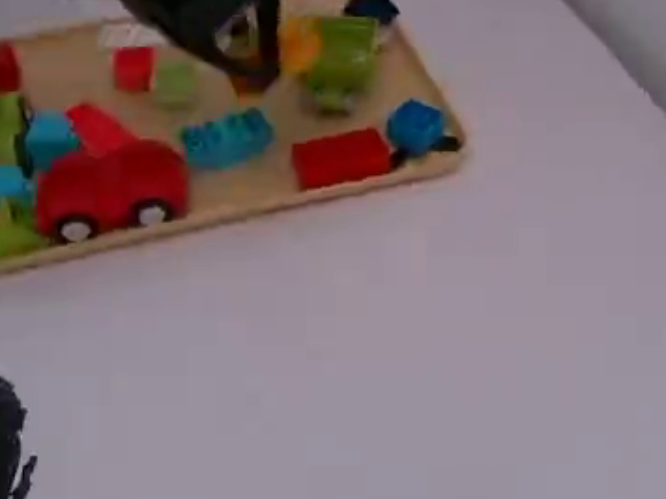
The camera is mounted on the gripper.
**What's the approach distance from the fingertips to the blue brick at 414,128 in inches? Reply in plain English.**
Roughly 15.9 inches.

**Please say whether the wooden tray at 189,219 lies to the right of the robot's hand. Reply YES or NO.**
NO

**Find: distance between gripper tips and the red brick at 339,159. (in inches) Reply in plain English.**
Approximately 16.3 inches.

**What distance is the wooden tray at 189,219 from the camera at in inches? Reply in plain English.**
I'd say 18.7 inches.

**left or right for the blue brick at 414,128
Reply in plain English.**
Right, that's it.

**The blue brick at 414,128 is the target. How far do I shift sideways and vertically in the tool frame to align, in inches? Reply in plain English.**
The sideways and vertical offset from the gripper's axis to the blue brick at 414,128 is 1.2 inches to the right and 5.6 inches down.

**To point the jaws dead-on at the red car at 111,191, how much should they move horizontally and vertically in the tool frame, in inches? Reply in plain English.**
The in-plane displacement from the gripper axis to the red car at 111,191 amounts to 6.5 inches to the left and 6.2 inches down.

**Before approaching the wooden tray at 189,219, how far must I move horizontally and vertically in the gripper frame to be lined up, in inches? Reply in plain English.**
It's 4.7 inches to the left and 7.0 inches down.

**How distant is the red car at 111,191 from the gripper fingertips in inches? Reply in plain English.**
Something like 16.0 inches.

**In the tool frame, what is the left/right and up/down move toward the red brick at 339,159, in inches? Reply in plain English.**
To center the red brick at 339,159 on the tool axis, the gripper moves 0.9 inches to the left and 6.2 inches down.

